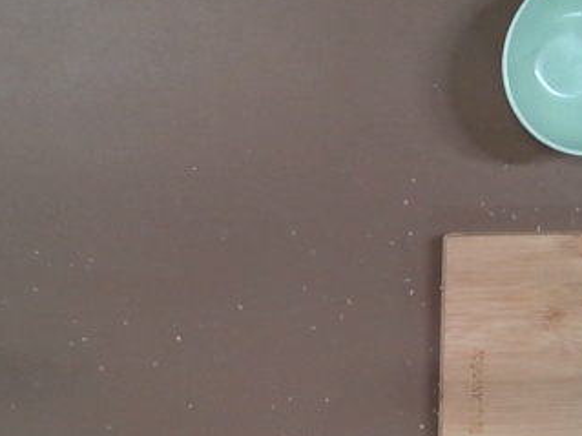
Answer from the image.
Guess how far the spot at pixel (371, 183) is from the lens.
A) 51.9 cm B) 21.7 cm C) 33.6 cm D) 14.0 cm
A
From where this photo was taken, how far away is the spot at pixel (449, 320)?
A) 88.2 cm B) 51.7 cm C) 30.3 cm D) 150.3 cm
B
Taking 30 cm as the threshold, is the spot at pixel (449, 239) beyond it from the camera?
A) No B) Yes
B
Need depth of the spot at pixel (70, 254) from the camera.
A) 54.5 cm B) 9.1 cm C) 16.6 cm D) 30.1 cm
A
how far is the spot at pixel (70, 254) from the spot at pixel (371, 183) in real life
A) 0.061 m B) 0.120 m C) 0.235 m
C
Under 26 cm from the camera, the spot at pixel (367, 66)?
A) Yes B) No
B
